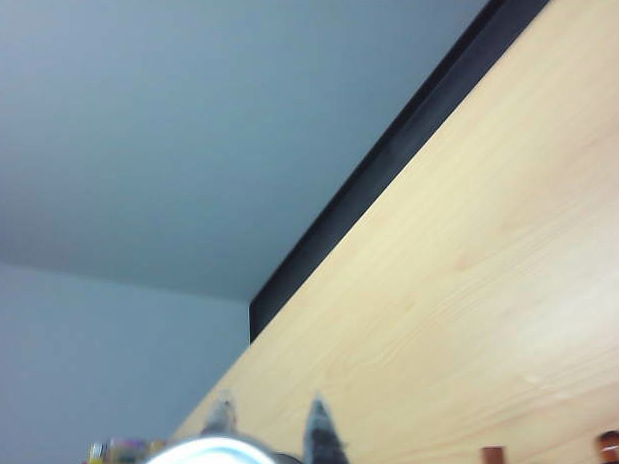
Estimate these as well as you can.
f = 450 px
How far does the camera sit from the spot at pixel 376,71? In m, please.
It's 1.64 m away.
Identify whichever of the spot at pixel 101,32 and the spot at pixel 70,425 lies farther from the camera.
The spot at pixel 70,425 lies farther out.
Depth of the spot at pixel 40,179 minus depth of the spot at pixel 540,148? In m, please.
1.40 m behind.
